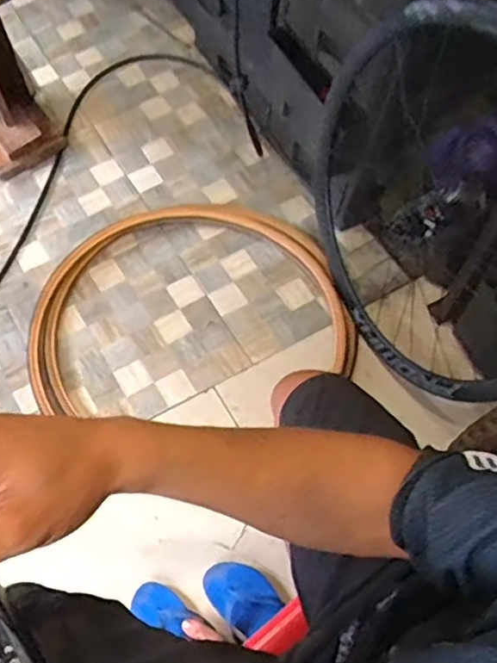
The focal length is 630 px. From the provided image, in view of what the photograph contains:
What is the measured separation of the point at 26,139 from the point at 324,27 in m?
0.74

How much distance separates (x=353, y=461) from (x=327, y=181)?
1014 mm

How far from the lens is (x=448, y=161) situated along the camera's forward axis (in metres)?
1.18

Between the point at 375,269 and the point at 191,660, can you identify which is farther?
the point at 375,269

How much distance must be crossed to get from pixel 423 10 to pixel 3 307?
95.5 centimetres

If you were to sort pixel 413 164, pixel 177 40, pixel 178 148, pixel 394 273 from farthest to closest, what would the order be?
pixel 177 40 > pixel 178 148 > pixel 394 273 > pixel 413 164

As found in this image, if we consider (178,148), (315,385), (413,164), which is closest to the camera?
(315,385)

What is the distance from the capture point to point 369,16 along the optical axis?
115.5 cm

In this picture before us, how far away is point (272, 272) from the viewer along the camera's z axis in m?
1.40

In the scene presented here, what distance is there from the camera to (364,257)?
4.645 feet

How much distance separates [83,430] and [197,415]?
3.048 ft

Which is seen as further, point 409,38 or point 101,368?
point 101,368

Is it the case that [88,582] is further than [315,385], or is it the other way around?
[88,582]

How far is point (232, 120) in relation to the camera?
5.435 ft

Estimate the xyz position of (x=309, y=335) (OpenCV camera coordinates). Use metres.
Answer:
(0.123, 0.012, 1.334)

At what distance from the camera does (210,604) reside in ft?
3.48

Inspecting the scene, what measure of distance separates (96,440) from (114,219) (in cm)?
124.2

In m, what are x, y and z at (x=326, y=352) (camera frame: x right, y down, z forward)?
(0.155, 0.048, 1.321)

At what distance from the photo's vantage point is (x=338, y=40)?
125.7 centimetres

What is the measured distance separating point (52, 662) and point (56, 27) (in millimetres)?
1722

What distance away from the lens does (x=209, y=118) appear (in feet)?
5.49

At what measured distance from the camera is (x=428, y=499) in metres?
0.39

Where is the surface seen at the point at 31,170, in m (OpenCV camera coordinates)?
(-0.532, -0.387, 1.547)
